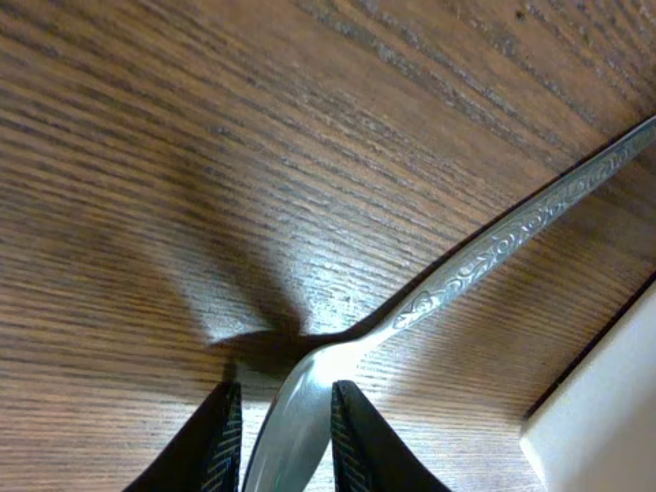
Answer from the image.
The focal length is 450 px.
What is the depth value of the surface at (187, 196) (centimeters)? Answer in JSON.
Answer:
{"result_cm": 7.0}
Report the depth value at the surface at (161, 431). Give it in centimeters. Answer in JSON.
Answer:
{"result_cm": 9.4}
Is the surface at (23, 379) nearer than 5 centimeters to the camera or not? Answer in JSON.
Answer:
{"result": false}
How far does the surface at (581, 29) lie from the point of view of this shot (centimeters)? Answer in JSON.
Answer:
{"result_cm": 8.8}
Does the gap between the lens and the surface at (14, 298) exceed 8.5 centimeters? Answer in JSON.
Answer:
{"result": false}
